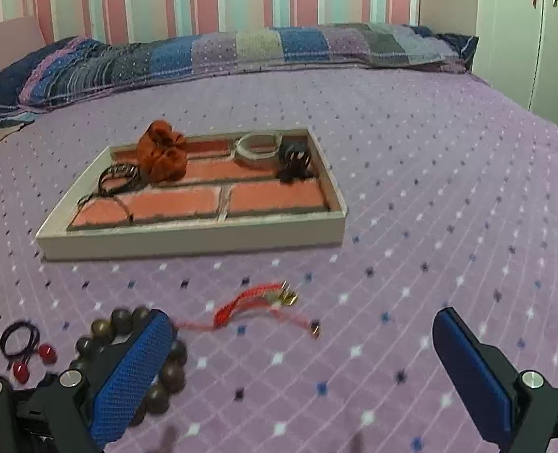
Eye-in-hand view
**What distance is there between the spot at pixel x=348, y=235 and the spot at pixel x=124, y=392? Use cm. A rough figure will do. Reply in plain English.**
The distance separating the spot at pixel x=348, y=235 and the spot at pixel x=124, y=392 is roughly 26 cm.

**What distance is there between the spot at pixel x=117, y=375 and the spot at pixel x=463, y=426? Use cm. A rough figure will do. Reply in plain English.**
The distance separating the spot at pixel x=117, y=375 and the spot at pixel x=463, y=426 is roughly 19 cm.

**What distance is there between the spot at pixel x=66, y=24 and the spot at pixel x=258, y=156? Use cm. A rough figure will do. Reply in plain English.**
The distance separating the spot at pixel x=66, y=24 and the spot at pixel x=258, y=156 is roughly 189 cm.

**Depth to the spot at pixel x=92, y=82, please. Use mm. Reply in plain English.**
The spot at pixel x=92, y=82 is at a depth of 985 mm.

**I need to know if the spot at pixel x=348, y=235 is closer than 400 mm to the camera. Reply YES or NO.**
YES

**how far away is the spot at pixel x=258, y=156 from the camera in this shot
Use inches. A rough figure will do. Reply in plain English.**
The range from the camera to the spot at pixel x=258, y=156 is 16 in.

